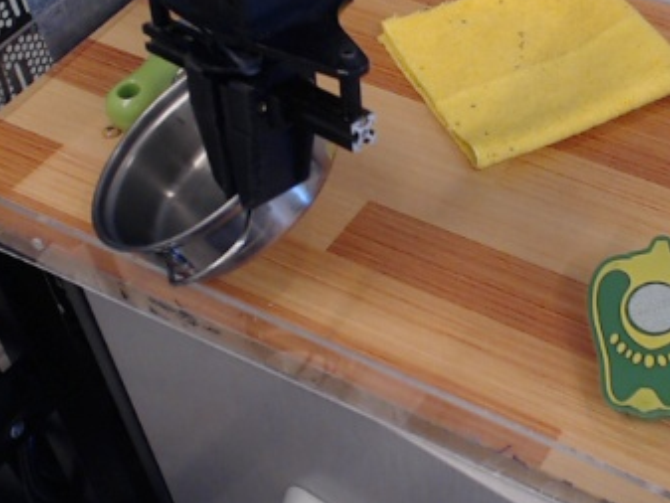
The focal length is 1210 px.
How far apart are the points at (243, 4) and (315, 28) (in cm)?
2.4
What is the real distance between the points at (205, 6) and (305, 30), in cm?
3.1
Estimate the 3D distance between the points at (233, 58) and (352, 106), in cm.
5.7
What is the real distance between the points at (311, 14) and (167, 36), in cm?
5.9
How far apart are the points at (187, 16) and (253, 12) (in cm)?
3.0
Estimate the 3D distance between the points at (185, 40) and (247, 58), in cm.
2.6
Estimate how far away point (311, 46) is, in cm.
36.0
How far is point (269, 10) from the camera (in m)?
0.365
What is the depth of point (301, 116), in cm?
37.1
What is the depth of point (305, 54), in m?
0.356
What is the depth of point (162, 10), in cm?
40.5
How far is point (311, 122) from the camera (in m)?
0.369
